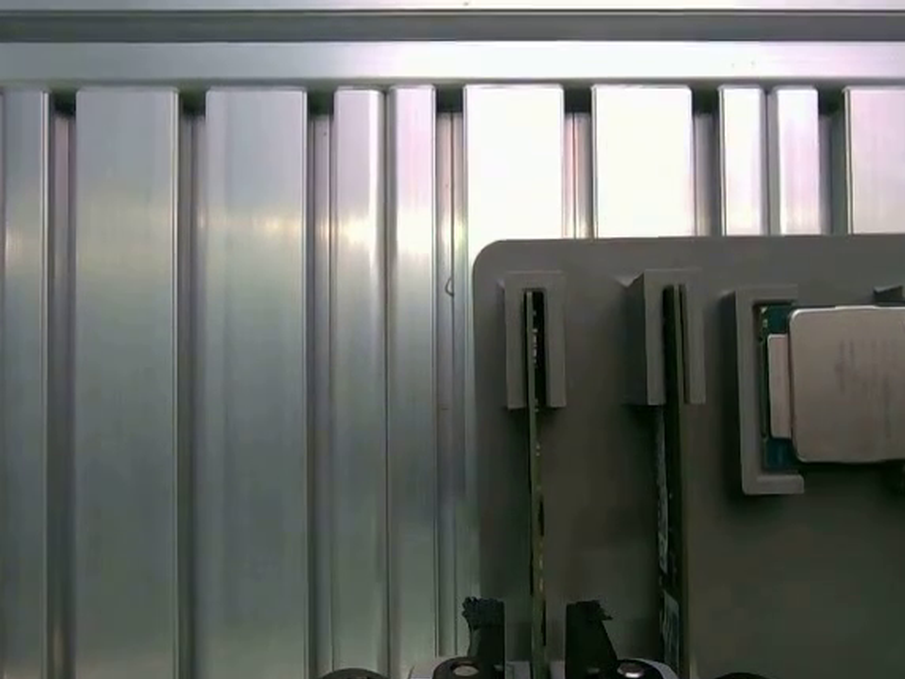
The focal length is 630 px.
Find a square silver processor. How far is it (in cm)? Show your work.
Location: (858, 385)
Endpoints: (856, 305), (860, 462)
Size in pixels = sqrt((860 - 856)**2 + (462 - 305)**2) = 157 px
Physical size ~ 4.3 cm
Distance = focal length * physical size / size in pixels = 630 * 4.3 / 157 = 17.3 cm
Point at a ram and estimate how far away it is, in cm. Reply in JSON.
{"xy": [538, 474], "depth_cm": 16.7}
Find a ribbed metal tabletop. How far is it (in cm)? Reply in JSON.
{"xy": [238, 398], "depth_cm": 18.8}
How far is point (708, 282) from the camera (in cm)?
18.4
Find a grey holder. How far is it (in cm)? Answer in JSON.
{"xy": [602, 521], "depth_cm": 18.2}
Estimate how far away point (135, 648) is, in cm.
18.5
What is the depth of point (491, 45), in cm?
19.2
